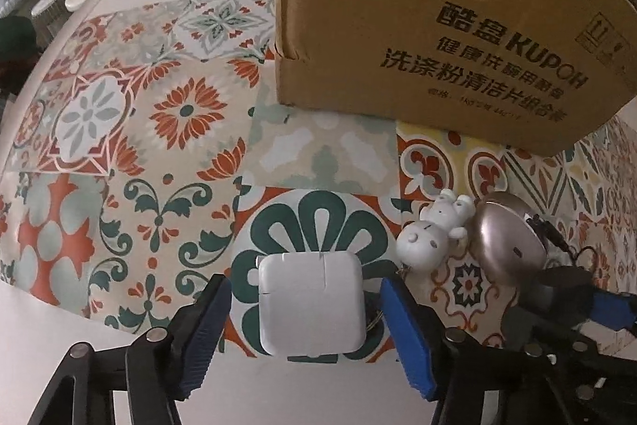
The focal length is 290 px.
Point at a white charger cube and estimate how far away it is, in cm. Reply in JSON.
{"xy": [312, 306], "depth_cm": 11.0}
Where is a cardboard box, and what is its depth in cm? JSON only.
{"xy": [439, 8], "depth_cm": 8.5}
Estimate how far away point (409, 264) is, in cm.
13.3
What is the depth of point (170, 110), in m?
0.17
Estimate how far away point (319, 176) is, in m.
0.16
